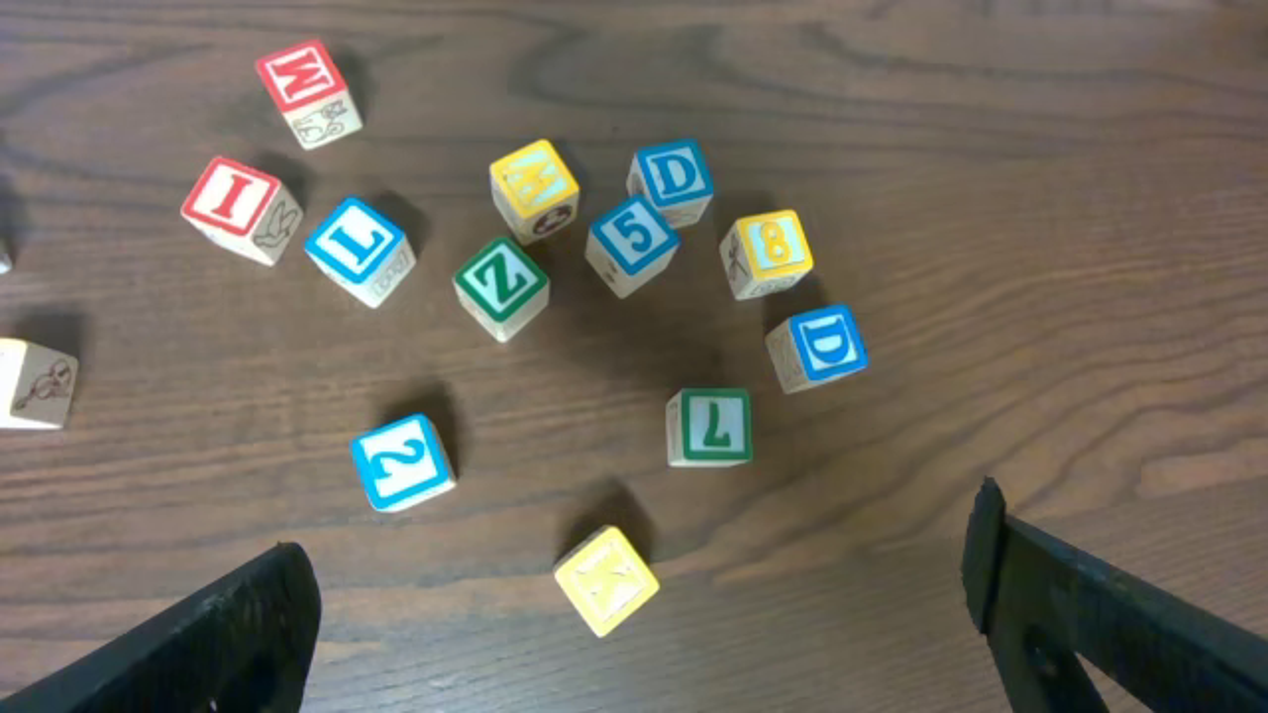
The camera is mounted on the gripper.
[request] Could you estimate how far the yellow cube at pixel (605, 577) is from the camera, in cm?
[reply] Estimated at 24.8 centimetres.
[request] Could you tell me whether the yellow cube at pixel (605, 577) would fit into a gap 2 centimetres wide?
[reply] no
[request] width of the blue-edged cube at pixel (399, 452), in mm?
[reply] roughly 32 millimetres
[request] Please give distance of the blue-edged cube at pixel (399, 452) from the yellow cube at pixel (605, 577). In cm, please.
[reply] Around 9.3 centimetres.
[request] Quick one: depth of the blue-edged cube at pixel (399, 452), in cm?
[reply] Looks like 24.8 centimetres.
